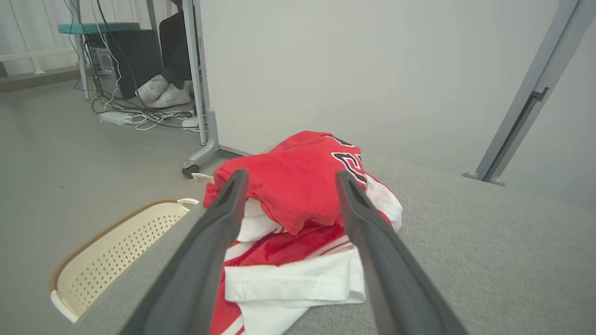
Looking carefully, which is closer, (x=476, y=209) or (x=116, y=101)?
(x=476, y=209)

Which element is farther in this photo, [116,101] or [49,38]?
[49,38]

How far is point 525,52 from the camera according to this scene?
19.71 inches

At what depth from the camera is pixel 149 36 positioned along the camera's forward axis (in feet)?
5.318

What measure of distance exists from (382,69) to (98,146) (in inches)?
52.99

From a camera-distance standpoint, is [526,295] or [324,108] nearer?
[526,295]

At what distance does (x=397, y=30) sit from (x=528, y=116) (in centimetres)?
39.6

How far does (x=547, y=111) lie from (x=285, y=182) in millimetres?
718

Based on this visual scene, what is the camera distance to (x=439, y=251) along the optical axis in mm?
247

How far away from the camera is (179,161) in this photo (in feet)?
3.428

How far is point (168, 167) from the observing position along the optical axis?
39.46 inches

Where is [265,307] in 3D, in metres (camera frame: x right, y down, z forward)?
(-0.027, 0.120, 0.186)

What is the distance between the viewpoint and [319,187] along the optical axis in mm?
200

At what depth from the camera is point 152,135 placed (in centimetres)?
124.0

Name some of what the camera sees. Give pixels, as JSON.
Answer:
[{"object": "small white tag", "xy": [203, 177]}]

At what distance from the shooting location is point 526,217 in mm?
307

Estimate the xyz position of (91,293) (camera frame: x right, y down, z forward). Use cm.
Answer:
(-38.0, 24.2, 39.6)

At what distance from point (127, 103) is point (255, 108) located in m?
1.256
